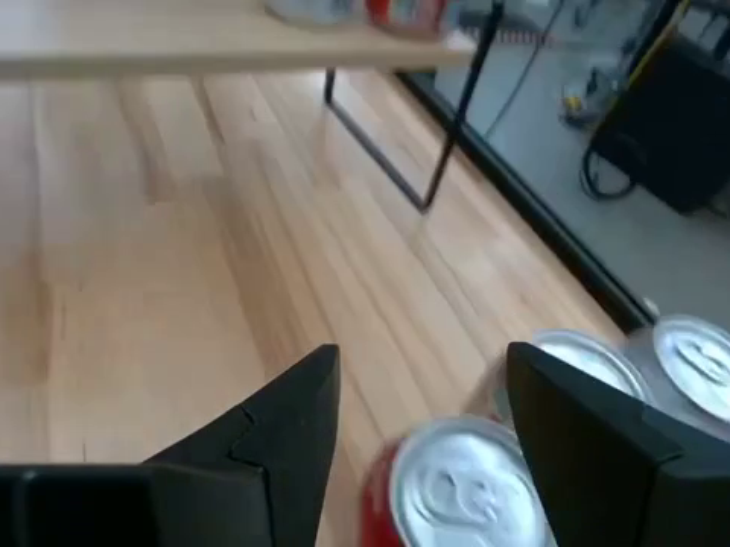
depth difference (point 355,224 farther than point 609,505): 344 mm
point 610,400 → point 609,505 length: 15 mm
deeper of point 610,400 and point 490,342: Point 490,342
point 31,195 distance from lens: 363 mm
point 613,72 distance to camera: 2924 mm
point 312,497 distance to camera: 81 mm
